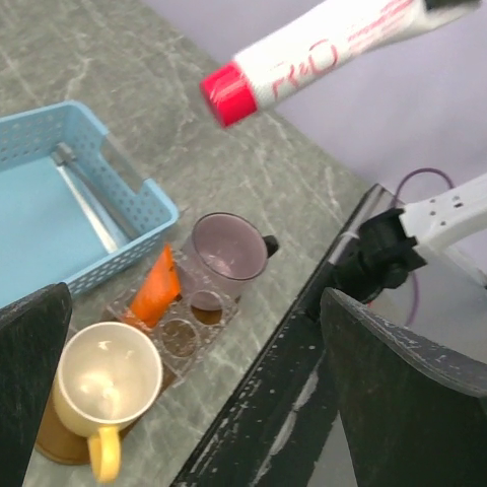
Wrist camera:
- more distant: the yellow cup or the red cap: The yellow cup
- the red cap width, estimated: 22 millimetres
